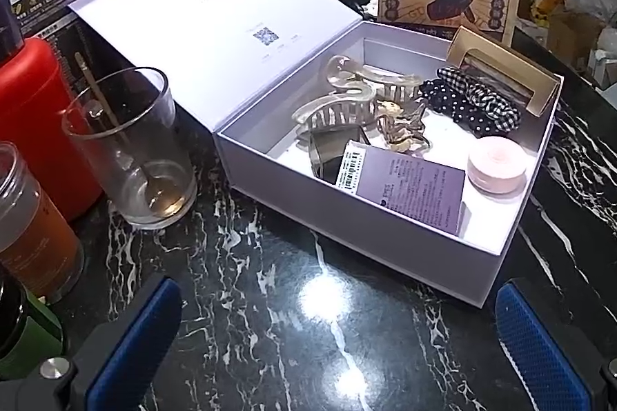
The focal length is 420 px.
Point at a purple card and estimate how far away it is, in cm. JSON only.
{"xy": [420, 188], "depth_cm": 29.4}
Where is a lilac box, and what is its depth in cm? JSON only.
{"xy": [379, 233], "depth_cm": 27.0}
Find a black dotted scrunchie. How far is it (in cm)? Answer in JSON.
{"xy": [474, 96], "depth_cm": 36.2}
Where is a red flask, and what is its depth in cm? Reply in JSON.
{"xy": [27, 129], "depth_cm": 26.2}
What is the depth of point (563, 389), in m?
0.068
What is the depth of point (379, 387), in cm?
22.6
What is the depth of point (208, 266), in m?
0.297
